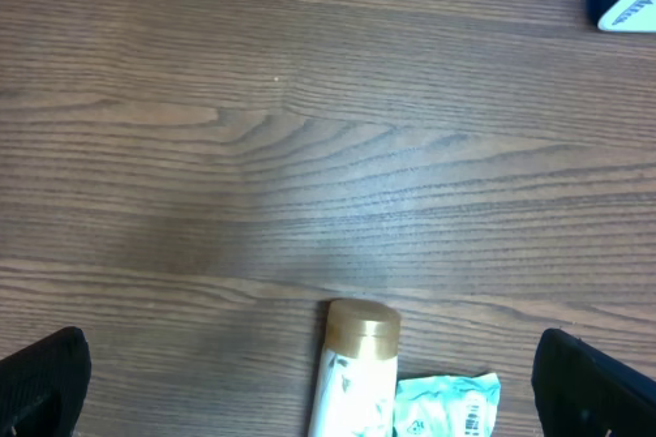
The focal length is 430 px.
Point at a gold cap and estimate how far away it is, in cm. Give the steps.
Location: (363, 324)
Edge pixels: (328, 325), (398, 333)
Apparent size = sqrt((398 - 328)^2 + (333 - 325)^2) = 70 px
True size: about 4.4 cm
Depth = focal length * true size / apparent size = 430 * 4.4 / 70 = 27.0 cm
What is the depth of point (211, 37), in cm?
31.4
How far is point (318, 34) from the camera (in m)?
0.32
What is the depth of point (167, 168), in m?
0.31
